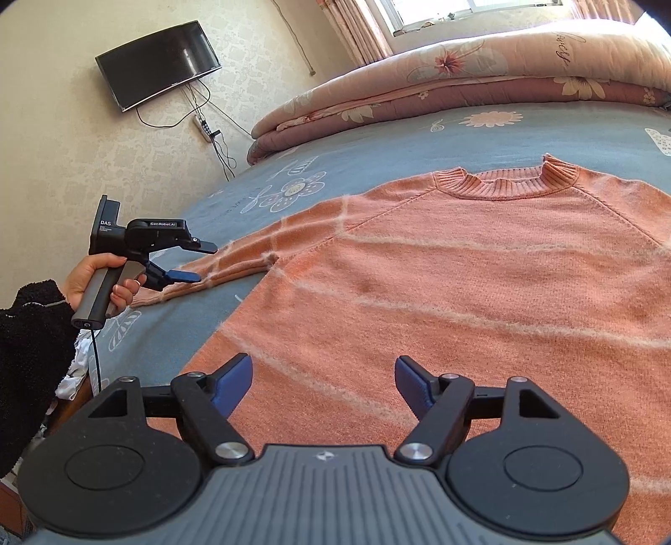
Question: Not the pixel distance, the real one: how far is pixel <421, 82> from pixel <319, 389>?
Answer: ~89.3 cm

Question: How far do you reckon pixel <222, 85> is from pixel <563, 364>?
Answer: Straight line: 225.6 cm.

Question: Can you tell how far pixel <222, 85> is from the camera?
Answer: Its depth is about 169.5 cm.

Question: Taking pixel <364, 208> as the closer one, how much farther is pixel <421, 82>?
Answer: About 32.0 cm further away.

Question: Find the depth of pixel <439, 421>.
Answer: Maybe 6.8 cm.

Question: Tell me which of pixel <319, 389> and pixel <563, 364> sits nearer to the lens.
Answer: Pixel <563, 364> is the nearer one.

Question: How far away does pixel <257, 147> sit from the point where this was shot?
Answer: The depth is 134.6 cm.

